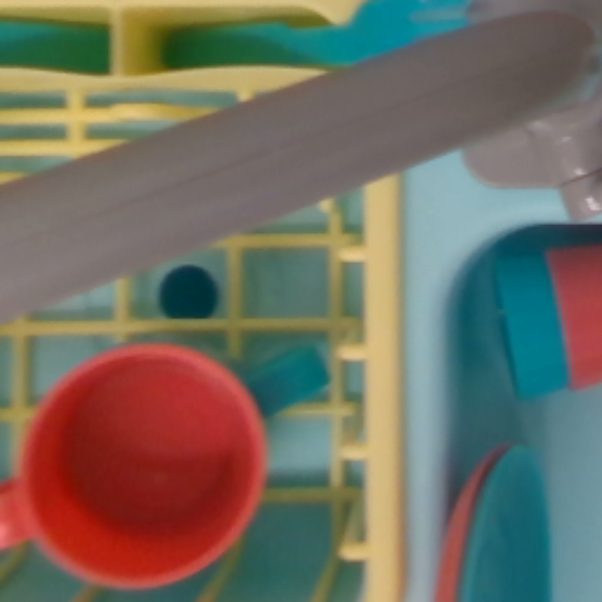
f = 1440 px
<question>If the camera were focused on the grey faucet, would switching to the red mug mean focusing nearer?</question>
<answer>no</answer>
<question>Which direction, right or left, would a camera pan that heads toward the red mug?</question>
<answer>left</answer>
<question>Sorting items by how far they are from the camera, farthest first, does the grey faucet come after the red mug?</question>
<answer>yes</answer>
